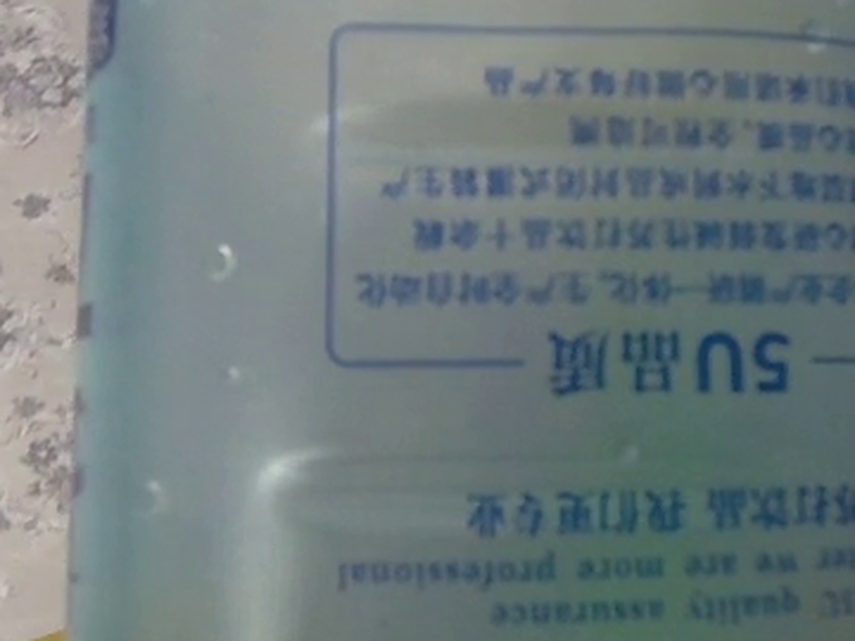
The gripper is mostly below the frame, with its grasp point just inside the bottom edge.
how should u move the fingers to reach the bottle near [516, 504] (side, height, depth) Left 0.1 centimeters, then up 3.7 centimeters, then back 2.6 centimeters
